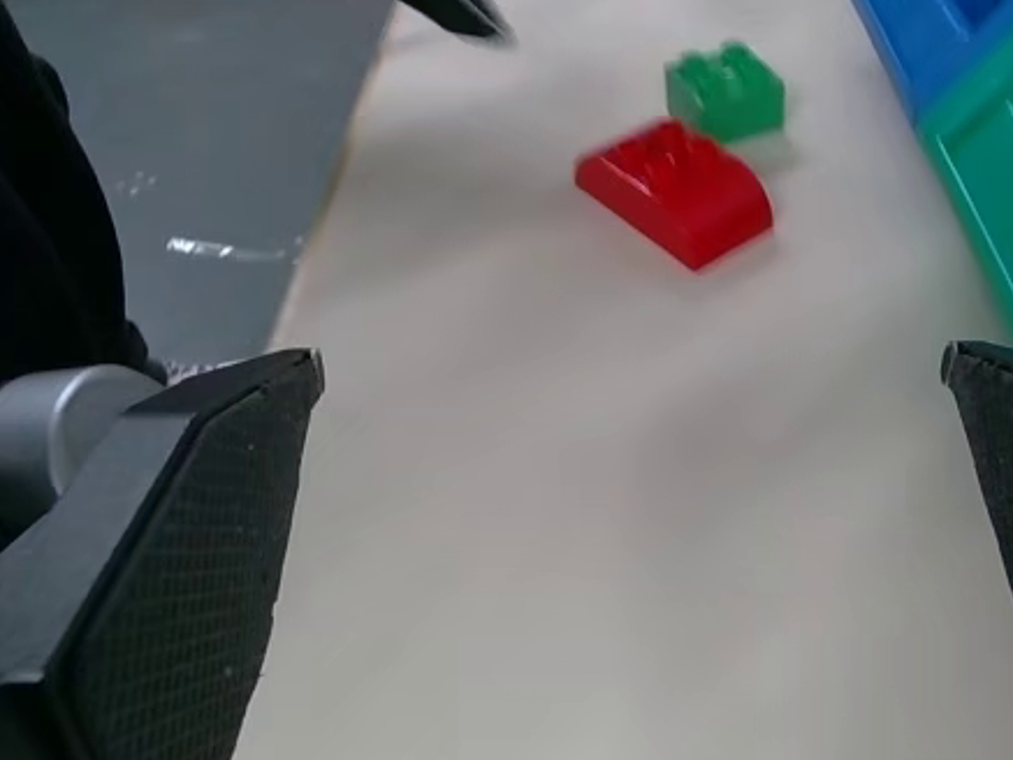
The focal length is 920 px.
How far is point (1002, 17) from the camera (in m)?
0.247
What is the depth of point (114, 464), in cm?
6.9
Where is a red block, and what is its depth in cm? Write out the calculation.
Position in the image: (666, 179)
Edges: (645, 235), (713, 141)
Span in the image = √((713 − 645)² + (235 − 141)²) = 116 px
True span ≈ 3.7 cm
Depth = focal length × true span / span in the image = 920 × 3.7 / 116 = 29.3 cm
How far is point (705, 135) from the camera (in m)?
0.314
